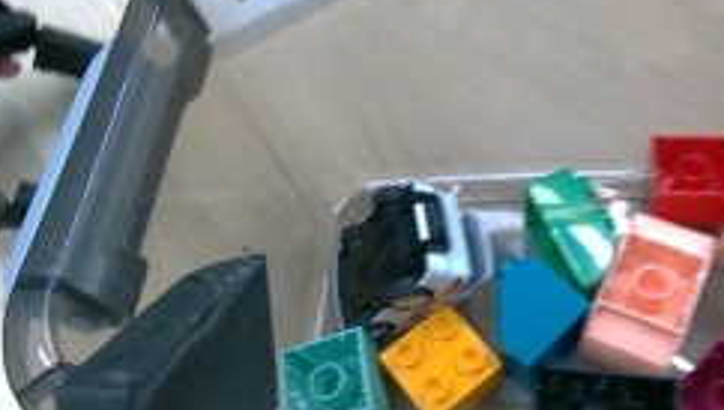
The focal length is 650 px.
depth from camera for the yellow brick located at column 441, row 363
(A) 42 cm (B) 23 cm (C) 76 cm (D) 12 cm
B
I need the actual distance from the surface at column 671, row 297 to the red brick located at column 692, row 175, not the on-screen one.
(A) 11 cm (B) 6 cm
B
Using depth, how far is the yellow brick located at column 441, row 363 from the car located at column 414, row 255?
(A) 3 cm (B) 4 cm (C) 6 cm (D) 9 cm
B
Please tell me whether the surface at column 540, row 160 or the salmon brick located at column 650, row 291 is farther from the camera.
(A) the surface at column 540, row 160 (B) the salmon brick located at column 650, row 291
A
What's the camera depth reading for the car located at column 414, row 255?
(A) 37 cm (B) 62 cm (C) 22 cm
C
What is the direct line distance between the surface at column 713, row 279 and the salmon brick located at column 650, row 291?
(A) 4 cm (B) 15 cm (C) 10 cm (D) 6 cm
A
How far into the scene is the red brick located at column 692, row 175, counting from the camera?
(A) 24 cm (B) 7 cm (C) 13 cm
A
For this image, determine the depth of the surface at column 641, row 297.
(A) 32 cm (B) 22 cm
B
